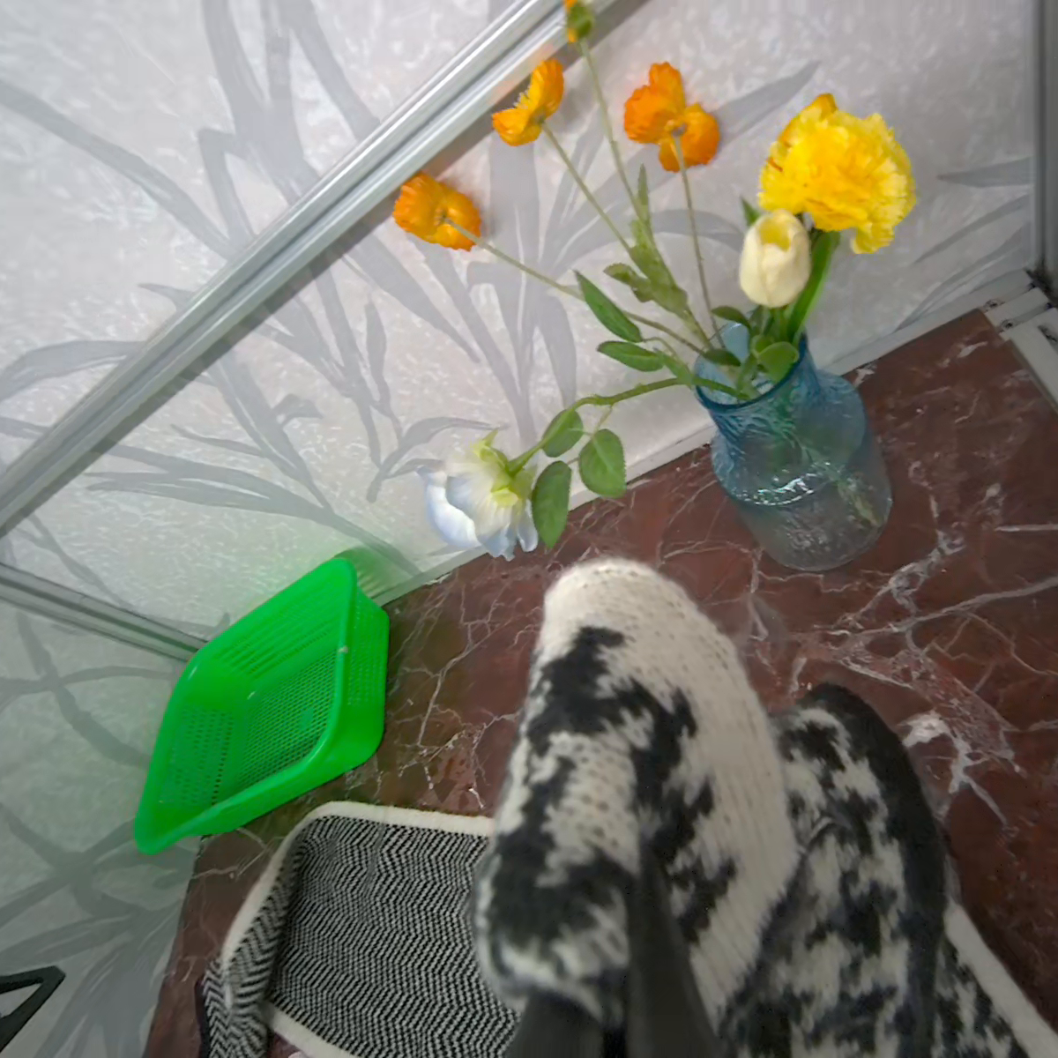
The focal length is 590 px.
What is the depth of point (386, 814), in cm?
66.3
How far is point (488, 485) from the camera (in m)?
0.369
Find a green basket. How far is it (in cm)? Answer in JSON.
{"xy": [277, 703], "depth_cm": 86.7}
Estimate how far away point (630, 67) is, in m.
0.429
